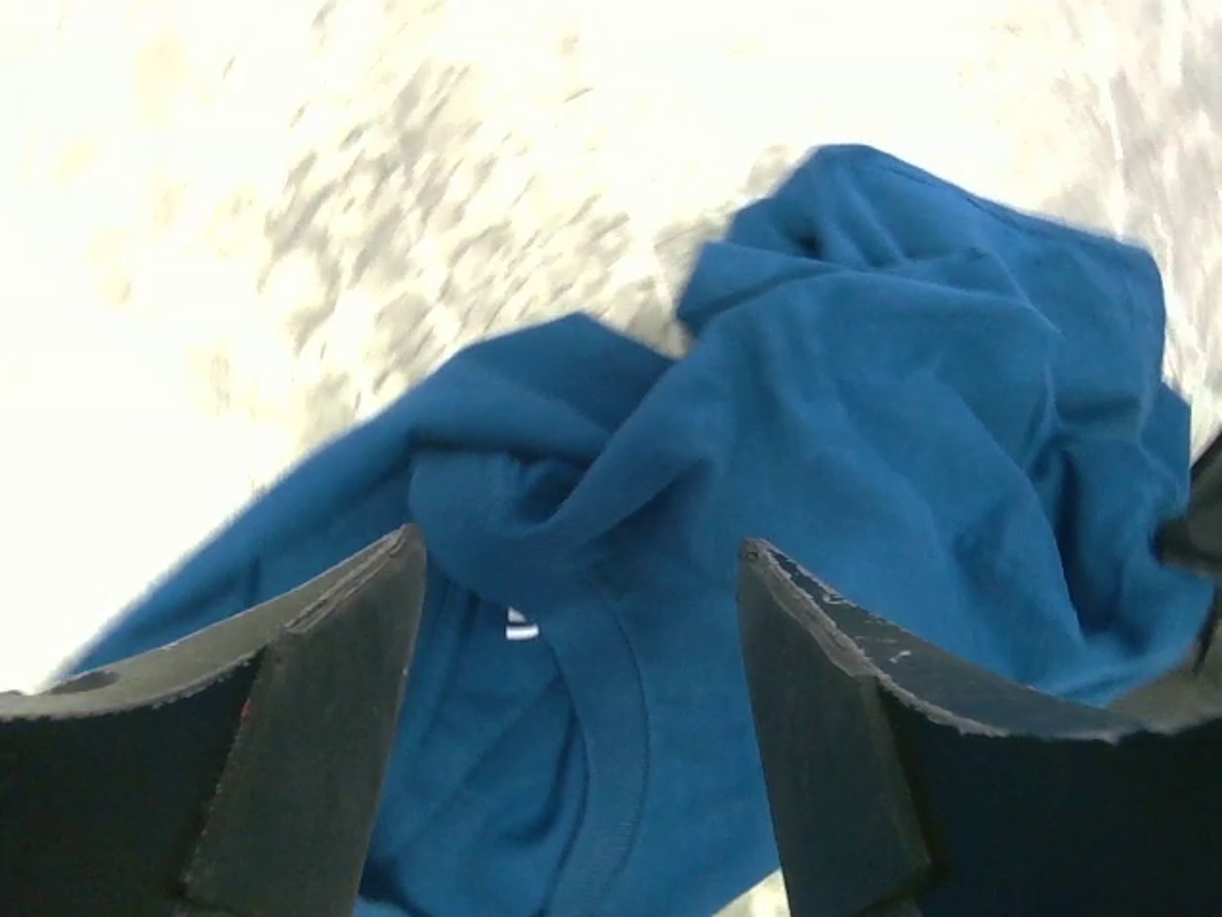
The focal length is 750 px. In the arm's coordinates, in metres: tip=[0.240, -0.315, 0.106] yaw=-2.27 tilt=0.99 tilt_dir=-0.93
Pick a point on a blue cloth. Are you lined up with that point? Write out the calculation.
Blue cloth: at (919, 400)
Going straight down, the gripper lands at: (532, 543)
Error right in the image ≈ 0.114 m
Error up in the image ≈ 0.041 m
Image right, in the arm's axes = (cos(yaw), sin(yaw)) = (cos(-2.27), sin(-2.27)) = (-0.644, -0.765)
Image up, in the arm's axes = (-sin(yaw), cos(yaw)) = (0.765, -0.644)
Move = error right * image right + error up * image up = 0.114 * (-0.644, -0.765) + 0.041 * (0.765, -0.644) = (-0.042, -0.114) m
New position = tip + move = (0.240, -0.315) + (-0.042, -0.114) = (0.198, -0.429) m
Length of the move = sqrt((-0.042)^2 + (-0.114)^2) = 0.121 m
Lined up (within 0.02 m)? 0.121 >= 0.02, so no
